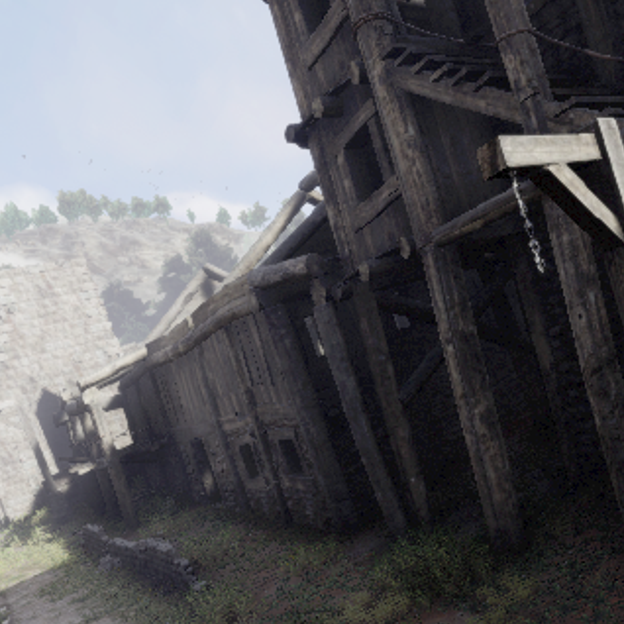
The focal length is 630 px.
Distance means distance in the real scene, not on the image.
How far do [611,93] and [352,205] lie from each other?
4378 millimetres

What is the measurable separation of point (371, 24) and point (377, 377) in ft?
18.1

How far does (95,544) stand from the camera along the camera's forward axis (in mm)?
18314

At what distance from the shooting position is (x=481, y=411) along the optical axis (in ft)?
30.7

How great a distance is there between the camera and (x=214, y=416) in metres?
17.5

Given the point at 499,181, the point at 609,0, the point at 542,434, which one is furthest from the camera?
the point at 542,434

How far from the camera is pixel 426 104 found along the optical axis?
1033 cm

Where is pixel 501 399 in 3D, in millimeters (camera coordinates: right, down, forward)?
(5086, 2361, 16156)

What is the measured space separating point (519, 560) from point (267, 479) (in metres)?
8.22

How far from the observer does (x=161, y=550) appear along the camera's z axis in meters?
13.0

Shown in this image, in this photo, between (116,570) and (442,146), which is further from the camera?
(116,570)

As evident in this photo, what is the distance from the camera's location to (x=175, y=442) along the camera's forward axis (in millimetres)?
21627

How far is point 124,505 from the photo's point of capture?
20.5 m

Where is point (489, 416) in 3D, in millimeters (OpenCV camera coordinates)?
(2764, 1641, 9339)

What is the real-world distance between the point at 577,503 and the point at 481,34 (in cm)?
790

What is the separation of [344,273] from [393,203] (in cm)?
216

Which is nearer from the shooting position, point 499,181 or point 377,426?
point 499,181

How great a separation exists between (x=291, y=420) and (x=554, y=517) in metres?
6.39

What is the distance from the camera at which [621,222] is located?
15.3ft

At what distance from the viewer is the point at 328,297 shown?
12044mm

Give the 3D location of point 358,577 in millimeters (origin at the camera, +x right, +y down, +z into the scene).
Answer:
(788, 4595, 10172)

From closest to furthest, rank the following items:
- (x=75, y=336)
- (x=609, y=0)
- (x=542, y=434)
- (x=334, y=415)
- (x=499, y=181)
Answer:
1. (x=609, y=0)
2. (x=499, y=181)
3. (x=542, y=434)
4. (x=334, y=415)
5. (x=75, y=336)

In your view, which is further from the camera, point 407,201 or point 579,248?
point 407,201
